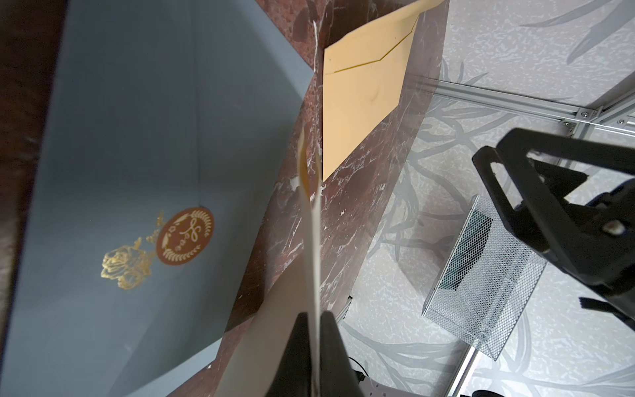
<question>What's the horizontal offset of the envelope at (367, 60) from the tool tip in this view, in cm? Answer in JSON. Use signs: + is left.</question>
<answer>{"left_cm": -5.0}</answer>
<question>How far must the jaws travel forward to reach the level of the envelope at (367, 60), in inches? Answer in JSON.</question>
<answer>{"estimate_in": 7.3}</answer>
